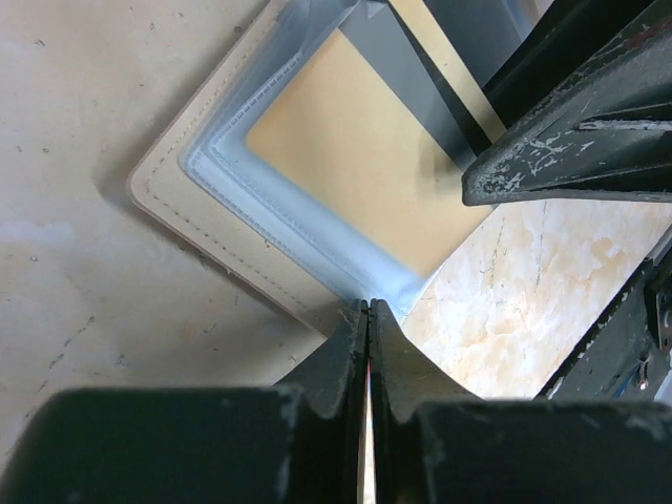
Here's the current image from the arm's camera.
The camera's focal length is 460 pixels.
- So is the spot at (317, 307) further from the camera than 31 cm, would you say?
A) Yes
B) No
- B
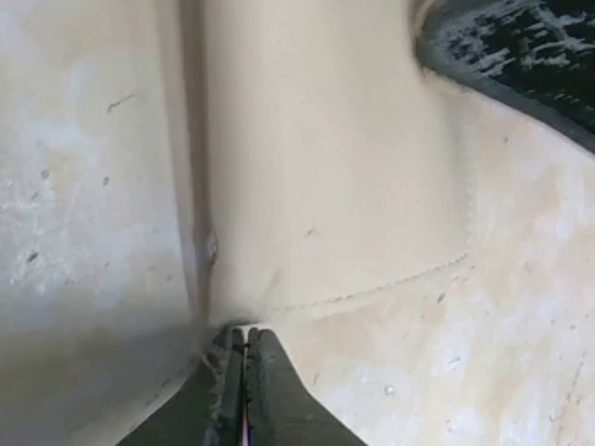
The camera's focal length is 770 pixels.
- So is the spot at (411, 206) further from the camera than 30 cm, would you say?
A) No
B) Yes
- A
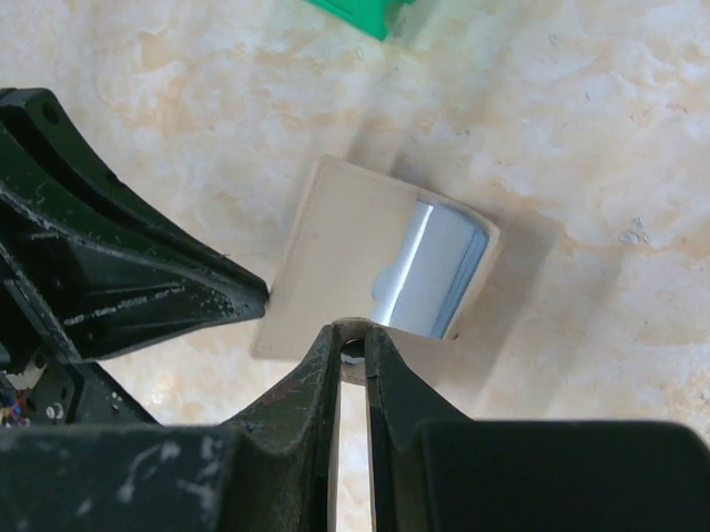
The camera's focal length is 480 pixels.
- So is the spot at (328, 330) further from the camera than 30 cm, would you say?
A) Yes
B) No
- B
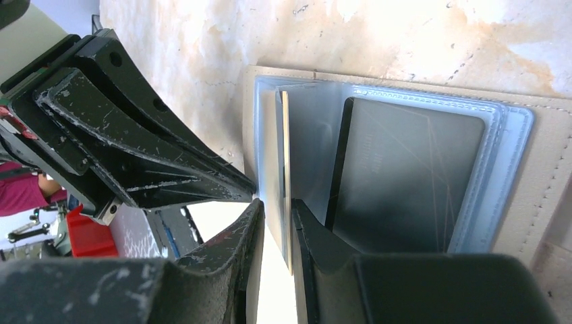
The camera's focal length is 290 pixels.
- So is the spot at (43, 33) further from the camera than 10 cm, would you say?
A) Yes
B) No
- A
